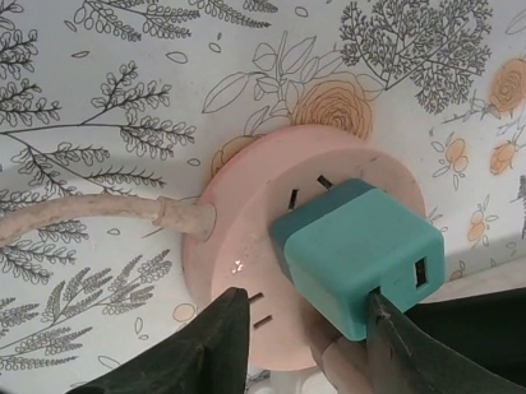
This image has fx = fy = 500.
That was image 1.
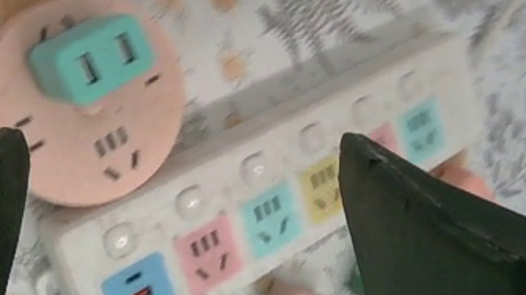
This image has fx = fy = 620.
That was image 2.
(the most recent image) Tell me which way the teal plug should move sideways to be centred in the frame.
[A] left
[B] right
[B] right
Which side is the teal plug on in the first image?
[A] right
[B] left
[A] right
